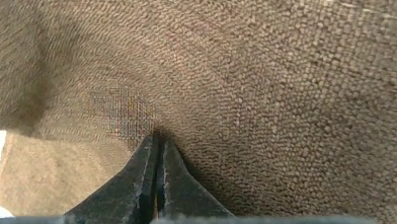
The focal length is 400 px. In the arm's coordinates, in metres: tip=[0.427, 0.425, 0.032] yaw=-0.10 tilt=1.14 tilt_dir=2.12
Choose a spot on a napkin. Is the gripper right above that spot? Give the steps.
Napkin: pixel (275, 44)
Spot straight below the gripper: (187, 145)
Error right in the picture ≈ 0.063 m
Error up in the picture ≈ 0.033 m
Picture right, in the arm's axes = (cos(yaw), sin(yaw)) = (cos(-0.10), sin(-0.10)) = (0.995, -0.100)
Picture up, in the arm's axes = (-sin(yaw), cos(yaw)) = (0.100, 0.995)
Move = error right · picture right + error up · picture up = 0.063 · (0.995, -0.100) + 0.033 · (0.100, 0.995) = (0.066, 0.027) m
Target = tip + move = (0.427, 0.425) + (0.066, 0.027) = (0.493, 0.452) m
Length of the move = √(0.066² + 0.027²) = 0.071 m
Lined up (within 0.02 m)? 0.071 ≥ 0.02, so no
